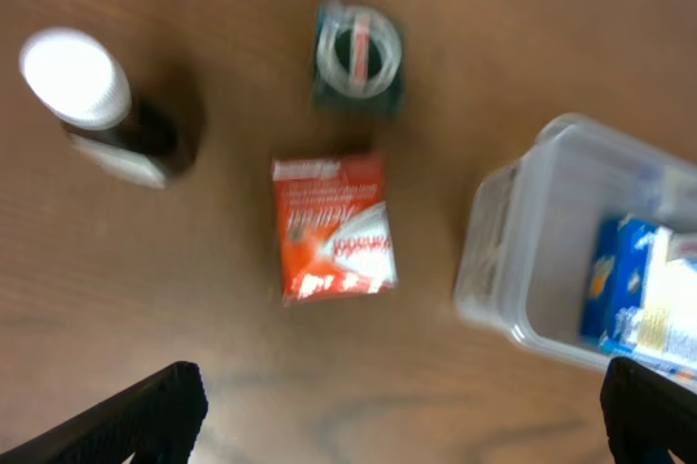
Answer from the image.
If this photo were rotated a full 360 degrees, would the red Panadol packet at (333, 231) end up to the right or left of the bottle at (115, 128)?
right
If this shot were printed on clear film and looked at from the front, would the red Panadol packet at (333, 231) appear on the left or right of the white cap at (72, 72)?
right
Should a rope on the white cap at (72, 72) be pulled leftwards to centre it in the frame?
no
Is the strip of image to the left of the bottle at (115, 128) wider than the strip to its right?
no
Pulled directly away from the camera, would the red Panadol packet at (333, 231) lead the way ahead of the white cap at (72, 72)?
yes
